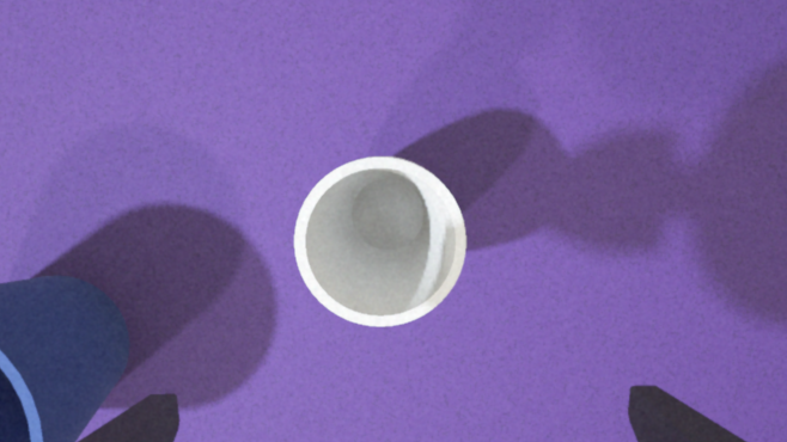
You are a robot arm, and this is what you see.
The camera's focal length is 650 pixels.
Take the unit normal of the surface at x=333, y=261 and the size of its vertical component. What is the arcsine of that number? Approximately 6 deg
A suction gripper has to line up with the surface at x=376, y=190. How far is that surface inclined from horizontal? Approximately 0 deg
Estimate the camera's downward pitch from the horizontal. Approximately 82 deg
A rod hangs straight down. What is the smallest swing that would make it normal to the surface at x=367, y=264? Approximately 78 deg
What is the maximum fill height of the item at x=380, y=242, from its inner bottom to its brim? Approximately 5.8 cm
